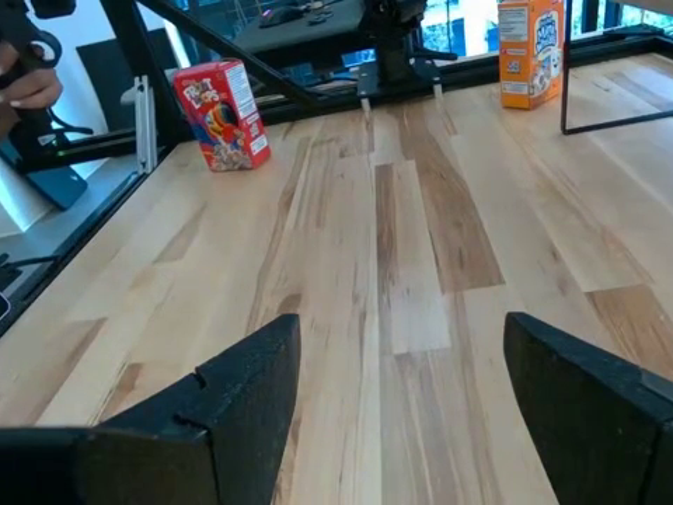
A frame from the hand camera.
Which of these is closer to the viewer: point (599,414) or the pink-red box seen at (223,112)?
Closer: point (599,414)
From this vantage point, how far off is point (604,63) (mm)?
Somewhere near 626 mm.
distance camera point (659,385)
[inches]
It's roughly 2.6 in from the lens.
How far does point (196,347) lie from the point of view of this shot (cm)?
About 32.4 cm from the camera.
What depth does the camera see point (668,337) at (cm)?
That's 23.8 cm.
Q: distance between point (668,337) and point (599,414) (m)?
About 0.223 m, straight-line.
